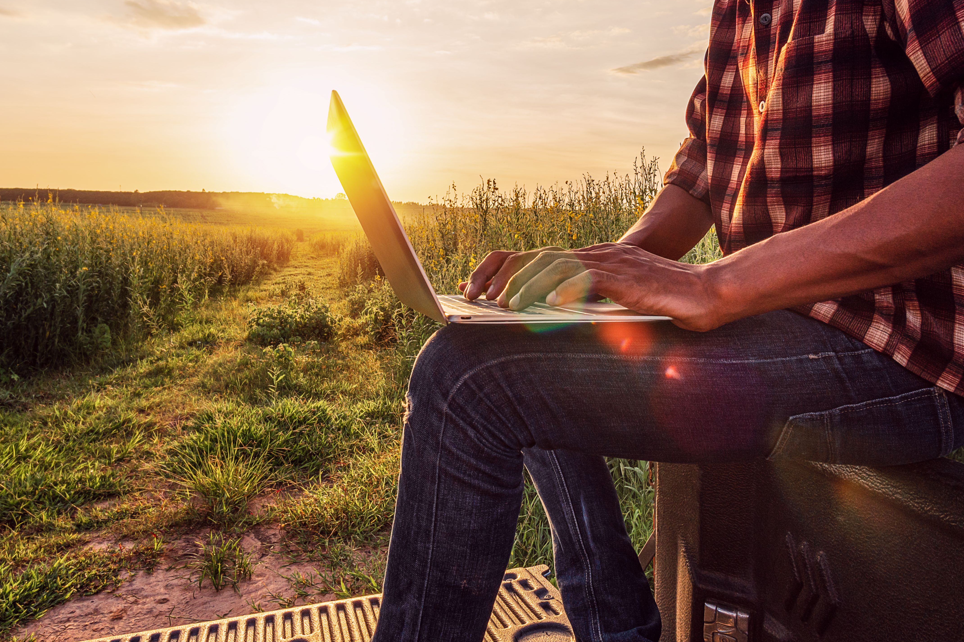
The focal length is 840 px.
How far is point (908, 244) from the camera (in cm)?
63.2
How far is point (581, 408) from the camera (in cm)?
68.3
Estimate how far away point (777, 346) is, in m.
0.69
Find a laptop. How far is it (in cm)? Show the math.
Position in the image: (409, 261)
Edge pixels: (331, 159), (669, 318)
Apparent span = sqrt((669 - 331)^2 + (318 - 159)^2) = 374 px
Physical span ≈ 32.0 cm
Distance = focal length * physical span / apparent span = 840 * 32.0 / 374 = 71.9 cm
